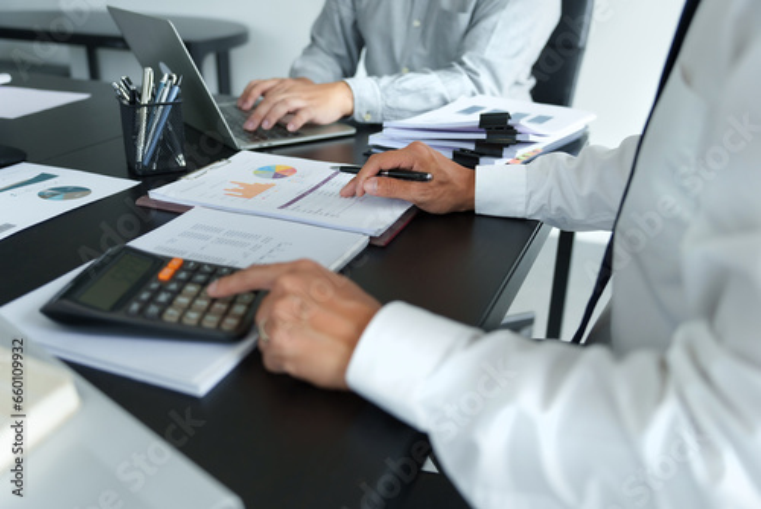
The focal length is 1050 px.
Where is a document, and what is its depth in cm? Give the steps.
Location: (283, 194)
Edges: (152, 191), (405, 209)
Size in the image = √((405 − 152)² + (209 − 191)²) = 254 px
Physical size ≈ 27.8 cm
Depth = focal length × physical size ÷ size in the image = 1050 × 27.8 ÷ 254 = 114.9 cm
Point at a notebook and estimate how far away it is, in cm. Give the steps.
Location: (197, 92)
Edges: (108, 9), (349, 134)
Size in the image = √((349 − 108)² + (134 − 9)²) = 271 px
Physical size ≈ 35.1 cm
Depth = focal length × physical size ÷ size in the image = 1050 × 35.1 ÷ 271 = 136.0 cm
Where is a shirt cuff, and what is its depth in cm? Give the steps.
Location: (404, 357)
Edges: (370, 400), (437, 316)
Size in the image = √((437 − 370)² + (400 − 316)²) = 107 px
Physical size ≈ 8.6 cm
Depth = focal length × physical size ÷ size in the image = 1050 × 8.6 ÷ 107 = 84.4 cm
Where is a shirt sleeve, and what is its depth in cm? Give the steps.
Location: (559, 188)
Edges: (475, 198), (627, 179)
Size in the image = √((627 − 475)² + (198 − 179)²) = 153 px
Physical size ≈ 17.2 cm
Depth = focal length × physical size ÷ size in the image = 1050 × 17.2 ÷ 153 = 118.0 cm
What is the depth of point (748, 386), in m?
0.770
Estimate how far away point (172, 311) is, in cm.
87.9
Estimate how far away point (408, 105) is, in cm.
153.1
